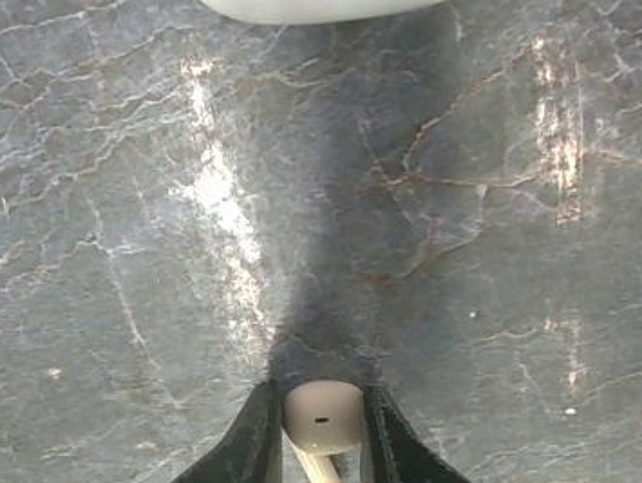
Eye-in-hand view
Quick one: depth of the pinkish-beige earbud at pixel <315, 416>?
14.5 centimeters.

Need depth of point <293, 304> from the camera.
14.4 centimeters.

Is point <525, 315> at less than 17 centimeters from the camera?
Yes.

How far is point <326, 33> from me, looking through this camera?
12.5 centimeters.

Estimate the camera's range to point <608, 315>.
13.7 centimeters.

